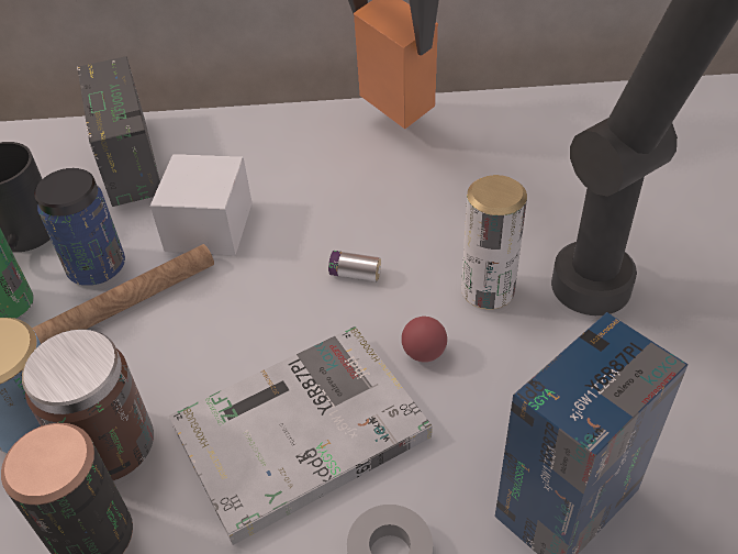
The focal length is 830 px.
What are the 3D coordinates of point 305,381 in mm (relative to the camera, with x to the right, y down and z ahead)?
(-57, 95, 746)

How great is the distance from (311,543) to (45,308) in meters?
0.388

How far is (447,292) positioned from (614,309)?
0.530 feet

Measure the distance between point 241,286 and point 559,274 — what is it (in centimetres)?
32.2

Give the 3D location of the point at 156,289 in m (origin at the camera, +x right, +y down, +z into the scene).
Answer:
(-0.218, 0.013, 0.839)

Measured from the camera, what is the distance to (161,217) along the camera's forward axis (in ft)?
2.810

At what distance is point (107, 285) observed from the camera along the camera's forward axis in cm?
86.5

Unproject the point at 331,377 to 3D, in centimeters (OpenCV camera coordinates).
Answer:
(-3.5, 9.1, 74.9)

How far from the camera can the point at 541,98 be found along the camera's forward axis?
41.71 inches

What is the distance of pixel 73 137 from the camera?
1.046 metres

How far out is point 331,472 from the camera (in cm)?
68.3

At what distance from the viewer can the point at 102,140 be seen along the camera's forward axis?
0.885 m

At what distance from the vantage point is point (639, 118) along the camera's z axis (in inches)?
25.44

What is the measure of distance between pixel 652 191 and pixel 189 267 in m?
0.515

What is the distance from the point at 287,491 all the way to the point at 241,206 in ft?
1.136

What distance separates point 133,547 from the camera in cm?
66.3

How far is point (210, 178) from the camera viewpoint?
87.1 cm
